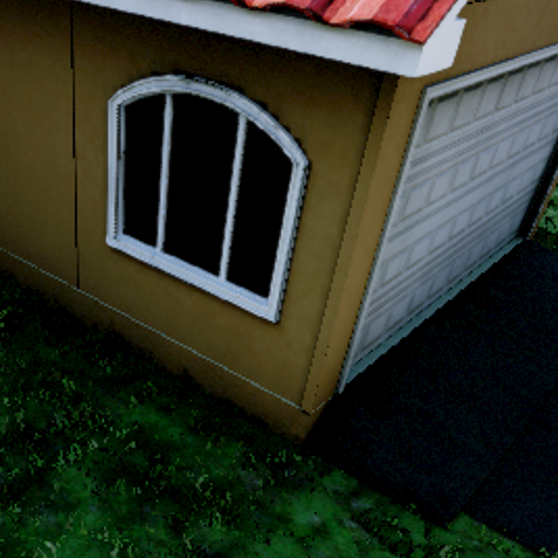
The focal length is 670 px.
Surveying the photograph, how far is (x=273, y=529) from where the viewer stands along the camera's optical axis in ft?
16.6

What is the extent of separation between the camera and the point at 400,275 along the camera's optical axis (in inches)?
265

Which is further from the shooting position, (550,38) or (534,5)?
(550,38)

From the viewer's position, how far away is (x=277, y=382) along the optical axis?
19.6ft

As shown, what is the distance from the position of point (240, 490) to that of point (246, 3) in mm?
3466

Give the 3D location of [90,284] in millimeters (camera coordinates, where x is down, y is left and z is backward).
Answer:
(75, 2020, -7009)

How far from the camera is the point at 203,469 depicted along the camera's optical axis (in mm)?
5459

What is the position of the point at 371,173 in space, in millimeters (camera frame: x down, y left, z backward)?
(-639, -571, -4954)

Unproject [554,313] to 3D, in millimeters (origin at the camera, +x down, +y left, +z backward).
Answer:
(538, -3218, -8807)

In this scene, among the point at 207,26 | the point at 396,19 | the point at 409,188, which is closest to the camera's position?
the point at 396,19

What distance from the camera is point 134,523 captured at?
15.8 ft

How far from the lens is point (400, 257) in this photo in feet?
21.3

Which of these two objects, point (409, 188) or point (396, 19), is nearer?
point (396, 19)

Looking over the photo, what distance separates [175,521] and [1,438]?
1.79 m

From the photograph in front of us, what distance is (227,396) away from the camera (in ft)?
20.9

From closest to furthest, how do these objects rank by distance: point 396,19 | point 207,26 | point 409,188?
point 396,19 → point 207,26 → point 409,188

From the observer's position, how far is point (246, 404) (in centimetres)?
626

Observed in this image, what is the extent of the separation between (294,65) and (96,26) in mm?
1927

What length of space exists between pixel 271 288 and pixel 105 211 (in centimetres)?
198

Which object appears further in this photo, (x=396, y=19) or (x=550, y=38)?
(x=550, y=38)

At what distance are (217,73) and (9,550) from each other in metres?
3.87

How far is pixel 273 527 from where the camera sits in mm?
5068

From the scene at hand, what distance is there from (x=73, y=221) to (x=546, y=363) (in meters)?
5.32
